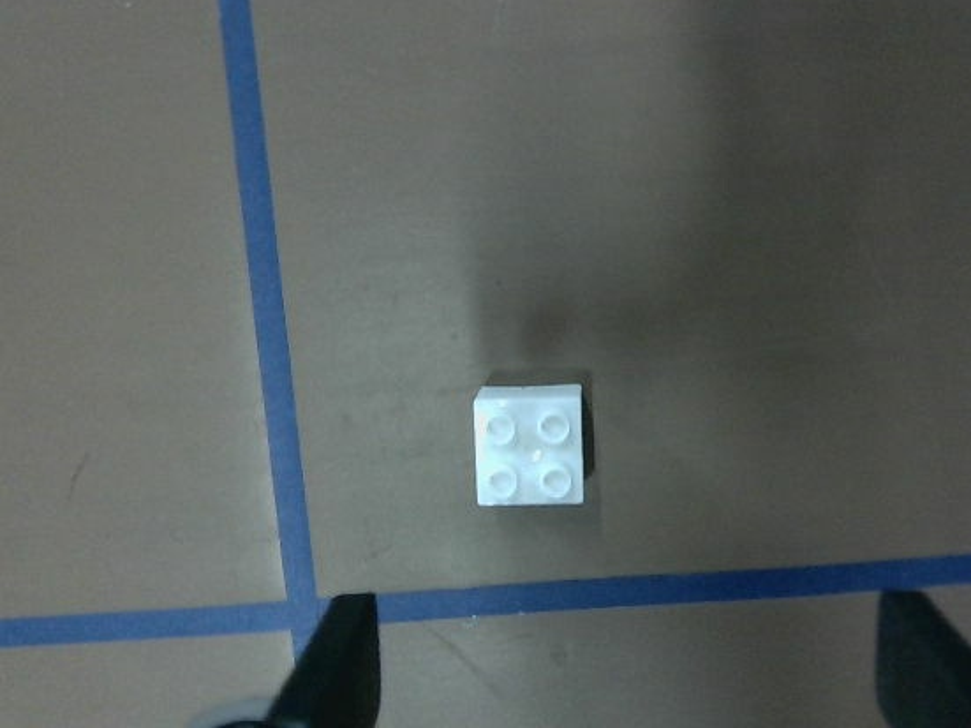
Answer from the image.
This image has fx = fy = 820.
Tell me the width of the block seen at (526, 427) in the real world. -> I'd put it at 3.1 cm.
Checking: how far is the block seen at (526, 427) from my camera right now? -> Estimated at 24.3 cm.
